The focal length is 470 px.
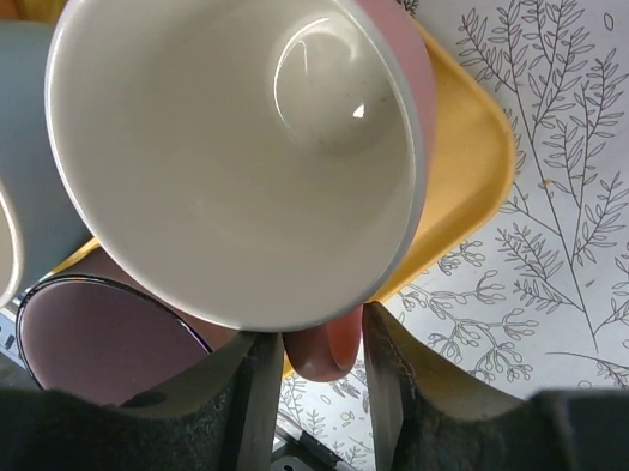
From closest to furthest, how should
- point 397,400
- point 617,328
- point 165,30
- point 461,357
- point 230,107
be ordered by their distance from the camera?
point 397,400 → point 165,30 → point 230,107 → point 617,328 → point 461,357

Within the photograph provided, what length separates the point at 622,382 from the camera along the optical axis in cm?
21.4

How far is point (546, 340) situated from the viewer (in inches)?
8.46

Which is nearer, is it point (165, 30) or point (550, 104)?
point (165, 30)

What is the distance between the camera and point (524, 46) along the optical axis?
0.164 m

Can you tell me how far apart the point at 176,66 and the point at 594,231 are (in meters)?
0.167

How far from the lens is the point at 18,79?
13.1 cm

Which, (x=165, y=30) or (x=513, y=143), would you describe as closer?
(x=165, y=30)

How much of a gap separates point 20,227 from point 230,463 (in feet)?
0.310

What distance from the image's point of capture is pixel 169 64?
0.403ft

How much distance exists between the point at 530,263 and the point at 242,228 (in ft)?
0.428

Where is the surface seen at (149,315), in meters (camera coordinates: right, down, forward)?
(-0.053, 0.026, 0.151)

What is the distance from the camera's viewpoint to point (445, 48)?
171mm

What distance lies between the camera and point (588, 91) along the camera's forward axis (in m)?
0.164

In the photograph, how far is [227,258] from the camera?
130mm

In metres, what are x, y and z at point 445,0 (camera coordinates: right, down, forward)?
(0.046, -0.082, 0.164)

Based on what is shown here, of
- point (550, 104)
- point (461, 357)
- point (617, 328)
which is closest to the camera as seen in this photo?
point (550, 104)

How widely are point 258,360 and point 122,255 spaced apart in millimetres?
46

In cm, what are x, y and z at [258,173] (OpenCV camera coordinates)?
(-1.8, -2.0, 15.3)

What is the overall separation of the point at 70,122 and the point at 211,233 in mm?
45

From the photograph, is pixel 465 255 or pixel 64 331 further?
pixel 465 255

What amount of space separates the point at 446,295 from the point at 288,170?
4.12 inches

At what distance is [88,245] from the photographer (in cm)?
17.7
